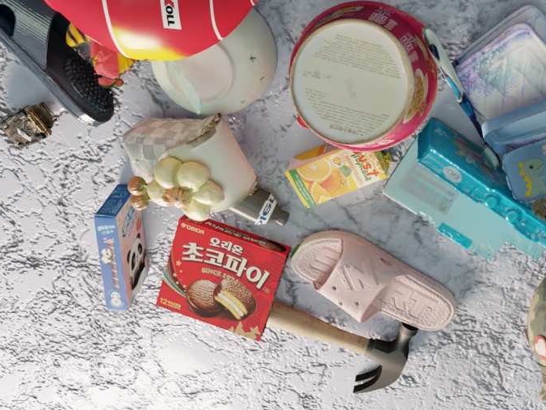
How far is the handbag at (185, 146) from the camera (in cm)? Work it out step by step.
Endpoints: (130, 166), (252, 167)
True size ≈ 14.9 cm
Size in pixels = √((252 - 130)² + (167 - 166)²) = 122 px
Focal length ≈ 740 px
Depth = focal length × true size / size in pixels = 740 × 14.9 / 122 = 90.4 cm
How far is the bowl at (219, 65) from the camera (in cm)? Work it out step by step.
Endpoints: (164, 92), (273, 35)
True size ≈ 14.6 cm
Size in pixels = √((273 - 164)² + (92 - 35)²) = 123 px
Depth = focal length × true size / size in pixels = 740 × 14.6 / 123 = 87.8 cm
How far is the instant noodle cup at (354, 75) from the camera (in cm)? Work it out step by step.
Endpoints: (363, 0), (363, 151)
True size ≈ 16.9 cm
Size in pixels = 151 - 0 = 151 px
Depth = focal length × true size / size in pixels = 740 × 16.9 / 151 = 82.8 cm
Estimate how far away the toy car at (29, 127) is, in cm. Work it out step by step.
Endpoints: (9, 140), (59, 114)
True size ≈ 7.3 cm
Size in pixels = √((59 - 9)² + (140 - 114)²) = 56 px
Depth = focal length × true size / size in pixels = 740 × 7.3 / 56 = 96.5 cm
